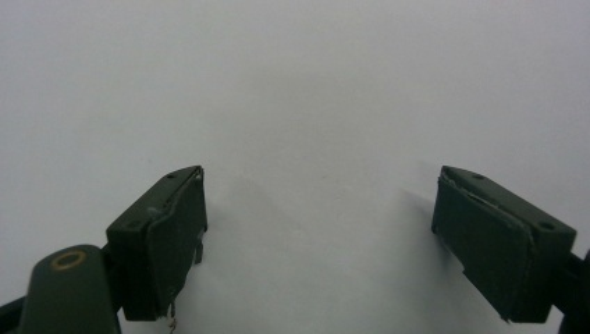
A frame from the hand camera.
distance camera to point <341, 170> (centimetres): 11.8
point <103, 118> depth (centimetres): 13.0
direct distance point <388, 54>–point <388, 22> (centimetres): 2.6
